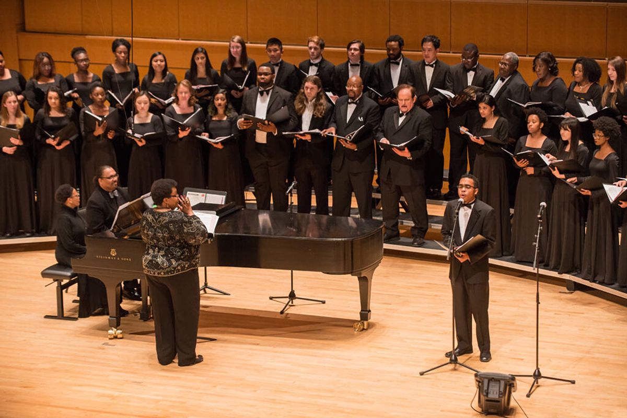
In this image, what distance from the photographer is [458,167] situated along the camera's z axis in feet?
55.0

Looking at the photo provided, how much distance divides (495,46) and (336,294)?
276 inches

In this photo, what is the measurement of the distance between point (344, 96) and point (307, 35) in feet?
19.3

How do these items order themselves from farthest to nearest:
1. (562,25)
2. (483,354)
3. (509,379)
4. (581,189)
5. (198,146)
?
(562,25) → (198,146) → (581,189) → (483,354) → (509,379)

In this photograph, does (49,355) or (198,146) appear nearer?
(49,355)

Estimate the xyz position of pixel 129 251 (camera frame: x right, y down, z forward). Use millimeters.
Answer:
(-1247, 285, 12117)

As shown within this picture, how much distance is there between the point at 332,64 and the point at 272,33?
4.83 meters

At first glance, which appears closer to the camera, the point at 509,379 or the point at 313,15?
the point at 509,379

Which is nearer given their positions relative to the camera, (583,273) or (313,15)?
(583,273)

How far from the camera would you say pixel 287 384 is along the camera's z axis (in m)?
11.0

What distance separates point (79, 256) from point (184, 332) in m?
2.15

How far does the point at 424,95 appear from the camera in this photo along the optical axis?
54.0 ft

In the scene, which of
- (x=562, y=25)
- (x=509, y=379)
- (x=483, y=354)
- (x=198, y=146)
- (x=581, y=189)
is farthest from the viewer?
(x=562, y=25)

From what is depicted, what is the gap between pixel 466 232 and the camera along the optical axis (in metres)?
11.4

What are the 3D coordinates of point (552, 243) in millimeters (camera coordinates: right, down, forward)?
(1977, 287, 14805)

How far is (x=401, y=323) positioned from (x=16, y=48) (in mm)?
10863

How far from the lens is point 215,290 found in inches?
584

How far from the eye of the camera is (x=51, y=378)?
11.2 meters

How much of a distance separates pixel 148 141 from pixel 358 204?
2.05 metres

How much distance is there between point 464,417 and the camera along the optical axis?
995 centimetres

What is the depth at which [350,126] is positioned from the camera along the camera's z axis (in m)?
16.1

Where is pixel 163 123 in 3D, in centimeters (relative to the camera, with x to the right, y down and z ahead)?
(-142, -81, 1689)

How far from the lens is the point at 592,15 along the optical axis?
20.2 metres
